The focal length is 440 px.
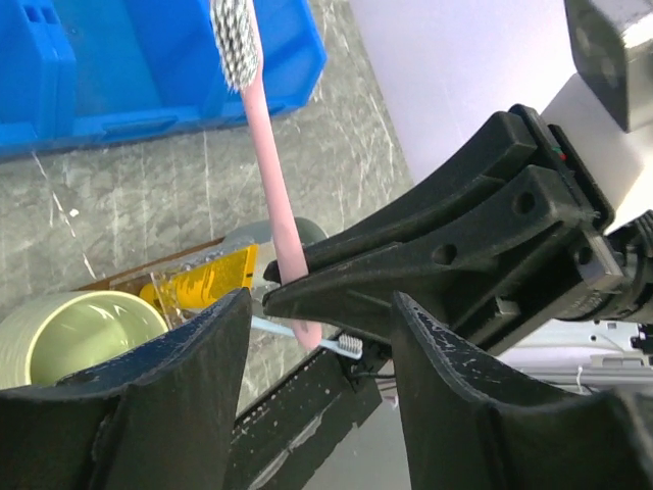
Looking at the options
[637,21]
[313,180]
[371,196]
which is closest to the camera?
[637,21]

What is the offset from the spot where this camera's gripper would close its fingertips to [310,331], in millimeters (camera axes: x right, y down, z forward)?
(-5, 21, 52)

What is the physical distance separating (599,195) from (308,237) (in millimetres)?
330

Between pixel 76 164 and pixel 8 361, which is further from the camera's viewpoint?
pixel 76 164

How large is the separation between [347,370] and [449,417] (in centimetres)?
55.4

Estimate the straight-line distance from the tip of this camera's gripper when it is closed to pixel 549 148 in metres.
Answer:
0.096

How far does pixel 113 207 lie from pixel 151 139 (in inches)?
3.46

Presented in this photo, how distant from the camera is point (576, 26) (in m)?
0.139

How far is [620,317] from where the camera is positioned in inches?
7.65

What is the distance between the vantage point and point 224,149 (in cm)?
53.3

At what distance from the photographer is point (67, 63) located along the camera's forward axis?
12.22 inches

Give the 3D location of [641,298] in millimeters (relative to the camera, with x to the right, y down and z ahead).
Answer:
(138, 23, 187)

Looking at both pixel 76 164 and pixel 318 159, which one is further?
pixel 318 159

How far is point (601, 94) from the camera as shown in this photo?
0.142 m

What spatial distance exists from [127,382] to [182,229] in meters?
0.418

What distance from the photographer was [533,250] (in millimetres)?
148

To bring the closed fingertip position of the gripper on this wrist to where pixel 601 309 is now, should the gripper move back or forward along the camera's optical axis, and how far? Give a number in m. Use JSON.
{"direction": "forward", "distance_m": 0.032}

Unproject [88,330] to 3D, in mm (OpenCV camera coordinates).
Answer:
(-190, 68, 353)

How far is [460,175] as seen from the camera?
168mm

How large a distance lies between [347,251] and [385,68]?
0.724m

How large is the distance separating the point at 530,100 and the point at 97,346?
68.7cm

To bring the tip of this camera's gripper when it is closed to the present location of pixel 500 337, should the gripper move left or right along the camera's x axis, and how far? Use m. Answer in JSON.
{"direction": "right", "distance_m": 0.074}

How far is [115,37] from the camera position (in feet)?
1.492

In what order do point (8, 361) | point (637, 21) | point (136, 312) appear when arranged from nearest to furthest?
point (637, 21)
point (8, 361)
point (136, 312)

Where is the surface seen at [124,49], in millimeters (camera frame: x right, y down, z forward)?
(-208, -202, 460)

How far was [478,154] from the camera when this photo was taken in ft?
0.538

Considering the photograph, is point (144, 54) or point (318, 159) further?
point (318, 159)
